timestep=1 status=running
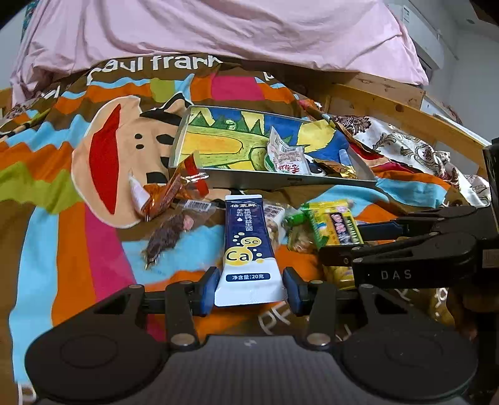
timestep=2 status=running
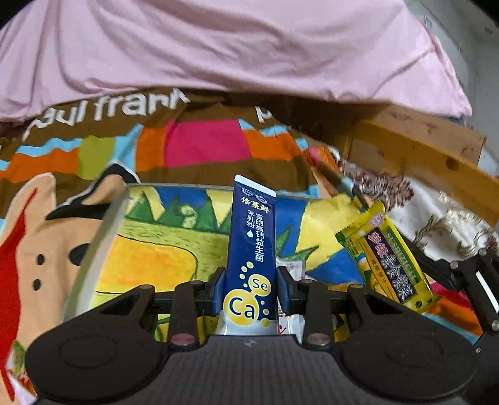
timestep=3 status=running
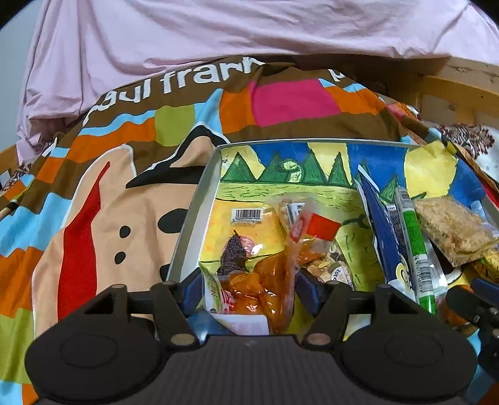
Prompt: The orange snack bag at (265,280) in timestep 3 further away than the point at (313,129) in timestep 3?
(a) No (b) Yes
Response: a

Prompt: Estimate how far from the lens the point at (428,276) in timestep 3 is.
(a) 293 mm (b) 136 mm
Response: b

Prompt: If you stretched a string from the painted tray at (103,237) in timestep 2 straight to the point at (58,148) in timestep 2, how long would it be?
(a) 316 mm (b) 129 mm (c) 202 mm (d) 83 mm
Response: c

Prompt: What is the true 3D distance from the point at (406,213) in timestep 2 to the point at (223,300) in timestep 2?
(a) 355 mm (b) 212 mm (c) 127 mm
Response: a

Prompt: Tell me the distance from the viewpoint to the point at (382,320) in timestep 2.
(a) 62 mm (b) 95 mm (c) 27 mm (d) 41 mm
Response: a

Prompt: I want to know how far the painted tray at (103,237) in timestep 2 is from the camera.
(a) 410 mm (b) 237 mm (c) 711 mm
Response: b

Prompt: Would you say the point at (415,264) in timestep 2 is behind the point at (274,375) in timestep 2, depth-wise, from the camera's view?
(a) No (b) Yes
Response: b

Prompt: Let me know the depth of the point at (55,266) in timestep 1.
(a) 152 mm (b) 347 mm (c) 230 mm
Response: a

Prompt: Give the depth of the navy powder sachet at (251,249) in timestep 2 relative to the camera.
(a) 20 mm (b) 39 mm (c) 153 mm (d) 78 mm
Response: c

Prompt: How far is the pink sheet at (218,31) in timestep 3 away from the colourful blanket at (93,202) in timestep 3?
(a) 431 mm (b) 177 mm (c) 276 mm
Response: a

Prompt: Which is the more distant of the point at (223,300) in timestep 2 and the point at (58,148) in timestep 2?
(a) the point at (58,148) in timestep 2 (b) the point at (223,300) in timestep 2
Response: a

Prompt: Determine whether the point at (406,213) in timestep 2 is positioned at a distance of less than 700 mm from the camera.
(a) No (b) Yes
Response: b

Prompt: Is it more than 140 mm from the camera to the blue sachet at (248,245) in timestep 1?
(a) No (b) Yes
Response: b

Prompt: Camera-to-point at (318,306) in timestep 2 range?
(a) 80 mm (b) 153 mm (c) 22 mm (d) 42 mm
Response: a

